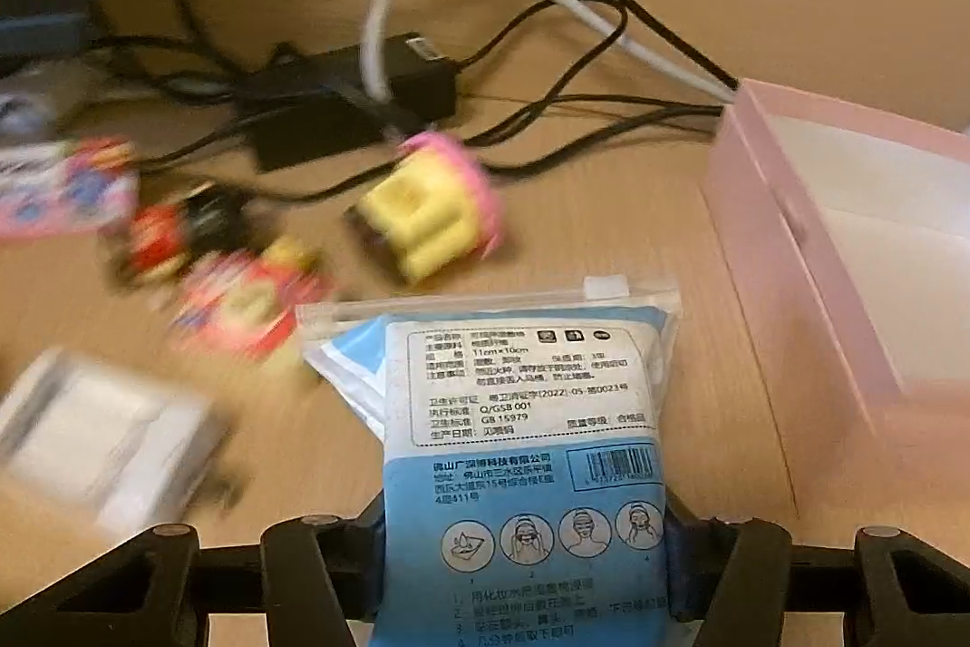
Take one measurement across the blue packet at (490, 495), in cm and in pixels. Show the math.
Real size: about 5.1 cm
Edges: (383, 495), (665, 495)
Apparent size = 665 - 383 = 282 px
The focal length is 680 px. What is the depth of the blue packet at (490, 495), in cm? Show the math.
Distance from the camera = focal length * real size / apparent size = 680 * 5.1 / 282 = 12.3 cm
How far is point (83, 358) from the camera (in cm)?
22.0
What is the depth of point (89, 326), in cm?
23.1
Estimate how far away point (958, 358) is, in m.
0.283
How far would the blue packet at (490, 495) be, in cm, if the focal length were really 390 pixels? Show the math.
Distance from the camera = focal length * real size / apparent size = 390 * 5.1 / 282 = 7.1 cm
